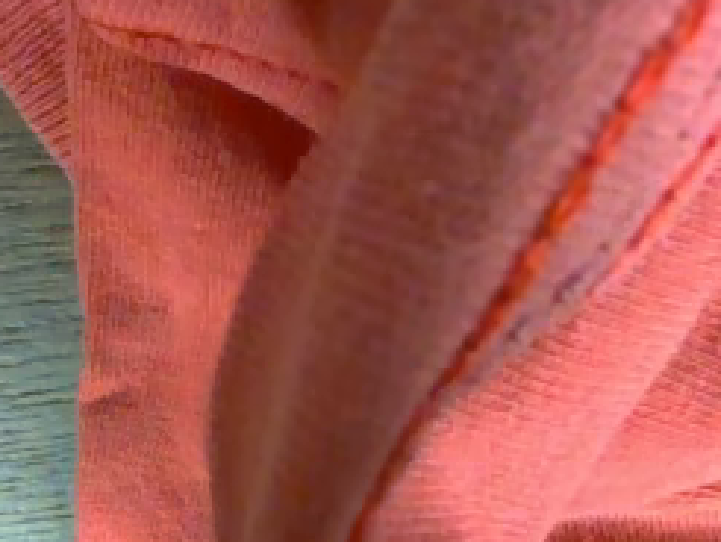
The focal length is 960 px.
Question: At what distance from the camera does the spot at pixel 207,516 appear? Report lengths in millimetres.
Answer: 116 millimeters.

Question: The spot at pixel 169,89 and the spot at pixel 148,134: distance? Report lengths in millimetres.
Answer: 5 millimeters.

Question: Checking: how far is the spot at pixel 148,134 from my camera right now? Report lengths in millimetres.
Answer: 97 millimeters.

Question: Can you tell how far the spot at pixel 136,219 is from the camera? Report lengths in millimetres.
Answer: 101 millimeters.

